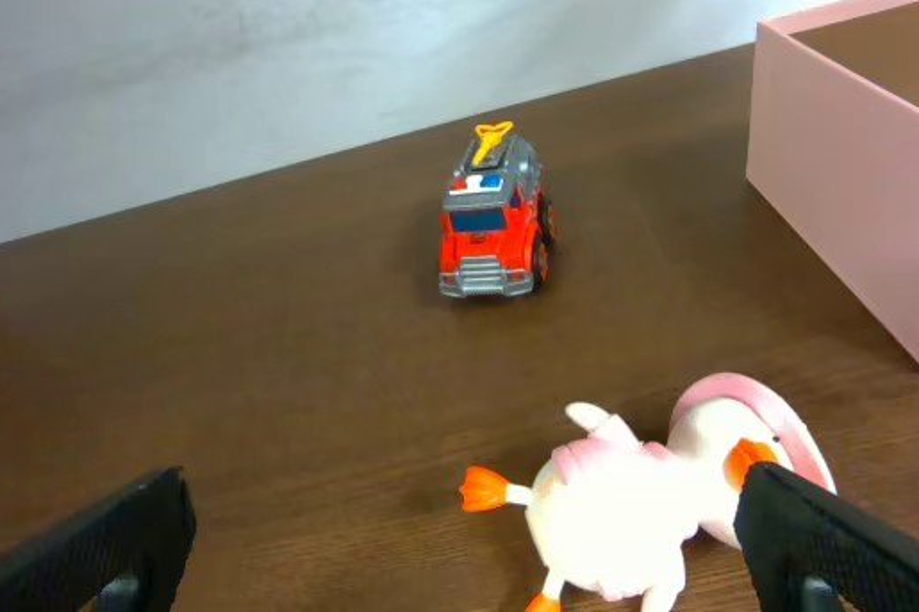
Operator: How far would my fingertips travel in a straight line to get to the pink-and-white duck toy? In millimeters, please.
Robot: 115 mm
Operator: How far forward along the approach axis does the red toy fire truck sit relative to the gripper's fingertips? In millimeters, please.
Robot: 233 mm
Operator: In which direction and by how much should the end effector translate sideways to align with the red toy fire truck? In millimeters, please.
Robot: 16 mm to the right
